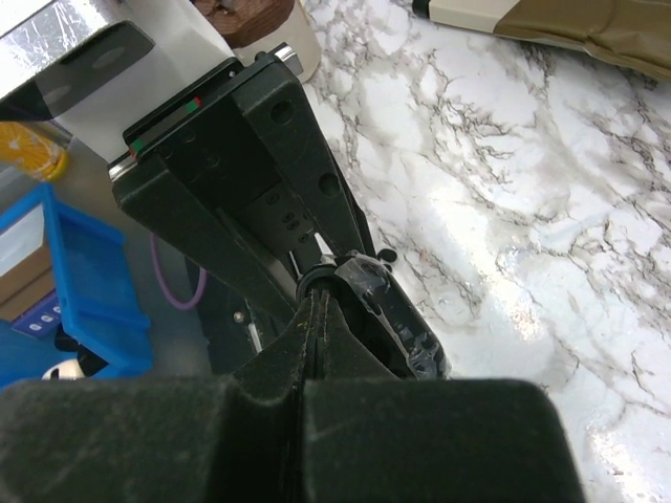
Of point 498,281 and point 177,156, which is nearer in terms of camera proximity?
point 177,156

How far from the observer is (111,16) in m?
0.091

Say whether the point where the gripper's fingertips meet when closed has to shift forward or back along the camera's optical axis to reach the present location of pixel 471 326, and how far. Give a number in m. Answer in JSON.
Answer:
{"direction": "forward", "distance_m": 0.215}

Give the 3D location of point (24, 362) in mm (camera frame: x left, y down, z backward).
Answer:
(366, 126, -474)

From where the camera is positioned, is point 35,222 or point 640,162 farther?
point 35,222

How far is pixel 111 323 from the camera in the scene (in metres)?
0.432

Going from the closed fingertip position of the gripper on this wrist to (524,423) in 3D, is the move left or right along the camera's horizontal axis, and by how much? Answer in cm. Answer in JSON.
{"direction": "right", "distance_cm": 2.0}

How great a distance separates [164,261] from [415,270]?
12.43 inches

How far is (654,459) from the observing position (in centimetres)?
29.1

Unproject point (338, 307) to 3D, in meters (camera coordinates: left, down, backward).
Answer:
(0.000, 0.017, -0.133)

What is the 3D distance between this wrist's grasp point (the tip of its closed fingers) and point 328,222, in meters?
0.034

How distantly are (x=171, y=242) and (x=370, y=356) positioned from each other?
0.295 ft

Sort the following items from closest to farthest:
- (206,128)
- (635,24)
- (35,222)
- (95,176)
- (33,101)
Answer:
(33,101)
(206,128)
(635,24)
(35,222)
(95,176)

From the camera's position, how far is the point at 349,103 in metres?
0.498

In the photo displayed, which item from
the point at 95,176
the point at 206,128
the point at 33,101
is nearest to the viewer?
the point at 33,101

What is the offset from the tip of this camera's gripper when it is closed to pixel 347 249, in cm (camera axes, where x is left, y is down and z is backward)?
(-1.0, -2.1, -1.6)

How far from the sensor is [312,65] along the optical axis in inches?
20.67

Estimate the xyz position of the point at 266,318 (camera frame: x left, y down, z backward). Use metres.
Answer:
(0.076, 0.068, -0.437)

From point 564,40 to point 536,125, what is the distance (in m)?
0.077

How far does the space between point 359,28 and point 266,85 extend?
1.546 ft

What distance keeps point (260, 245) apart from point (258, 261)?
32 millimetres

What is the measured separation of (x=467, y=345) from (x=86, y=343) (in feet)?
1.161

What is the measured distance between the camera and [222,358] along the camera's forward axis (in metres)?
0.439

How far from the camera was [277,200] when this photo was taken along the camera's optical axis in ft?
0.611

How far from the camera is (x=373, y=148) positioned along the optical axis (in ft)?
1.523

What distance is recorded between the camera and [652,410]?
0.985ft

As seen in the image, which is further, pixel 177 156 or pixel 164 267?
pixel 164 267
